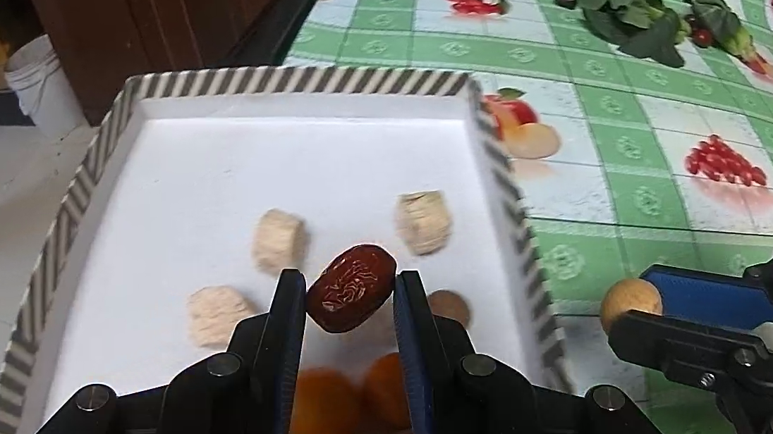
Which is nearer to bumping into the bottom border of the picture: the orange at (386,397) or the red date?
the orange
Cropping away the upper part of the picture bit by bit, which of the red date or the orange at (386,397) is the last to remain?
the orange
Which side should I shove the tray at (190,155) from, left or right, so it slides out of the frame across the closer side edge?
right
